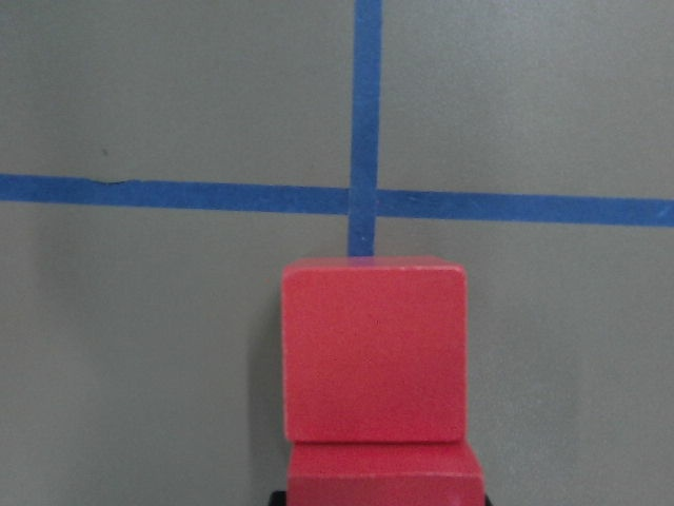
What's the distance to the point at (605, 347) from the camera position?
Approximately 18.2 cm.
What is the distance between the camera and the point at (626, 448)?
18.5 cm, roughly.
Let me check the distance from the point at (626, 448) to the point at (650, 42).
Roughly 15.1 cm in a straight line.
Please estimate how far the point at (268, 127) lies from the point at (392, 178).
About 5.0 cm, straight-line.
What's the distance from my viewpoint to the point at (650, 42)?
The camera is 17.5 cm from the point at (650, 42).
